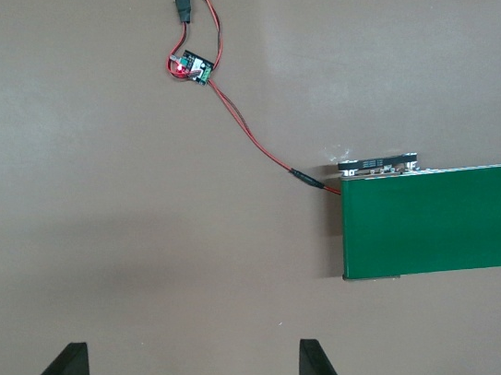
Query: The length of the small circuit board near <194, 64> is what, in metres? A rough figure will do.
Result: 0.05 metres.
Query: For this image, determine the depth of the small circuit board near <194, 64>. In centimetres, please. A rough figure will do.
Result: 54 centimetres.
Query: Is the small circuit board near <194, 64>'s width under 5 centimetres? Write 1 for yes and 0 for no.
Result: 1
